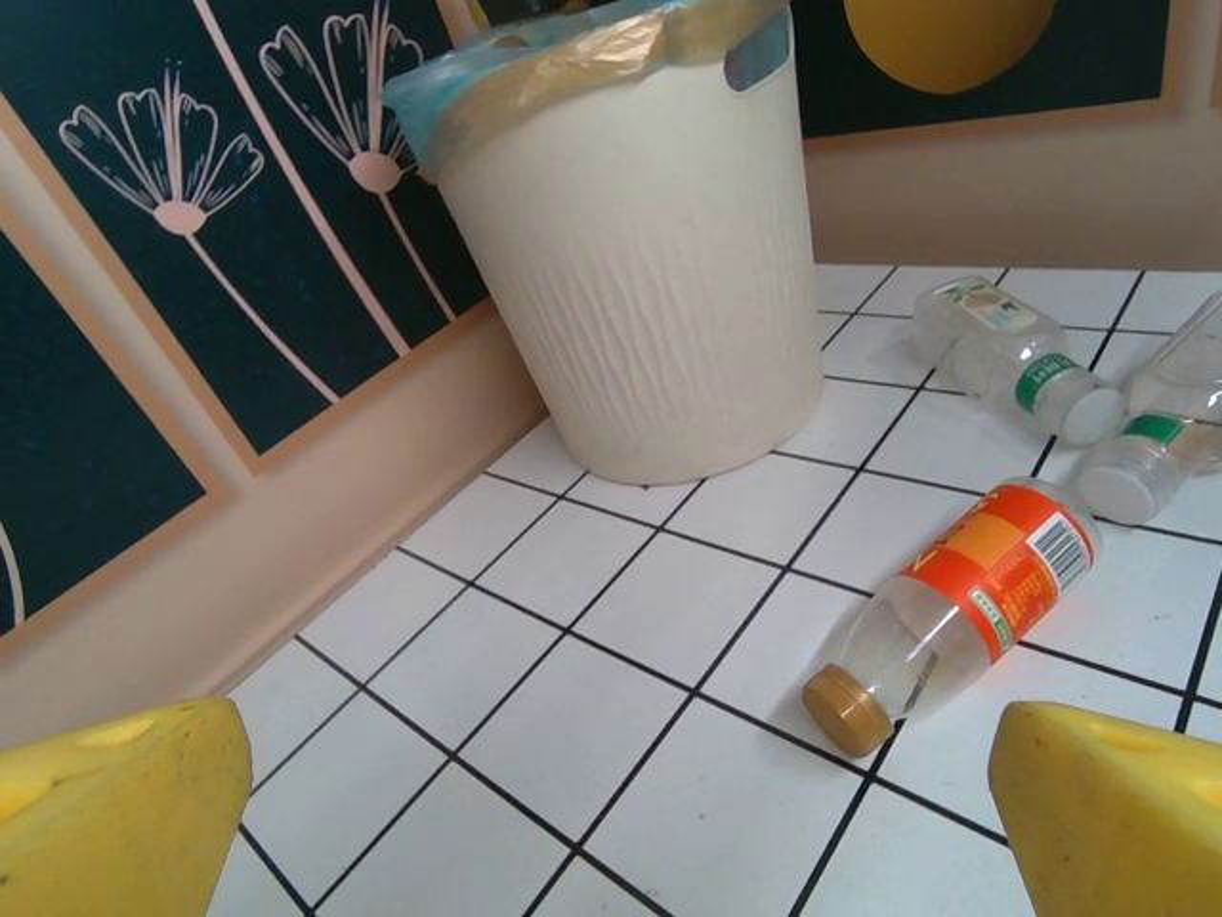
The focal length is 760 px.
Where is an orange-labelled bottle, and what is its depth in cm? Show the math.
Position in the image: (967, 602)
Endpoints: (820, 727), (1076, 504)
Size in the image = √((1076 - 820)² + (727 - 504)²) = 340 px
Physical size ≈ 16.1 cm
Distance = focal length · physical size / size in the image = 760 · 16.1 / 340 = 36.0 cm
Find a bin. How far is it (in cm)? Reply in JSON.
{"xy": [650, 289], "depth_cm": 45.8}
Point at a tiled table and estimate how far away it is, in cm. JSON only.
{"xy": [575, 575], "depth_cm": 51.4}
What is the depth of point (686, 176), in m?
0.422
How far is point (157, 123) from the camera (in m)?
0.470
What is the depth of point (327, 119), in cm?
54.6
